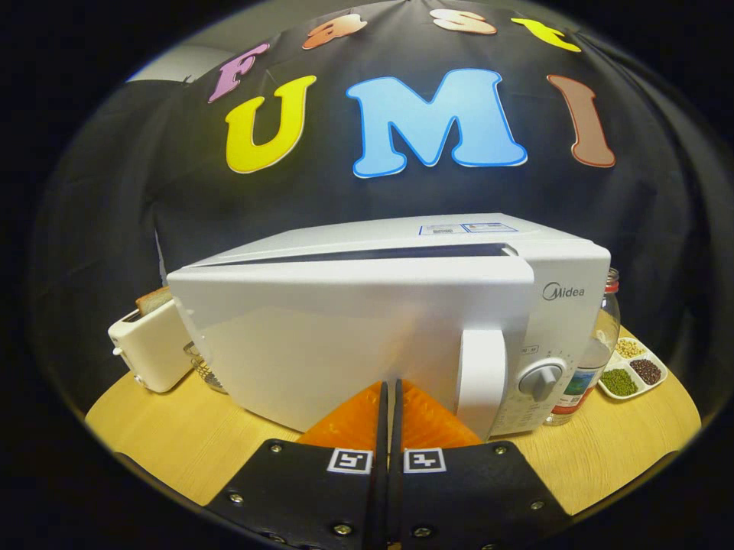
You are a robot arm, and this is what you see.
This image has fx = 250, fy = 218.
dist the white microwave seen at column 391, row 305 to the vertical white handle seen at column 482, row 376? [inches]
2.2
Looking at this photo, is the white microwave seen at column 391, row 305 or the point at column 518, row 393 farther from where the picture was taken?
point at column 518, row 393
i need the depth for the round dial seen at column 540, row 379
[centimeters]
13.2
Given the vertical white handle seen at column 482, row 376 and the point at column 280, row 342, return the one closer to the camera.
vertical white handle seen at column 482, row 376
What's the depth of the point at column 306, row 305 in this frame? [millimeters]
133
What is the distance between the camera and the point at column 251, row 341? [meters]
0.171
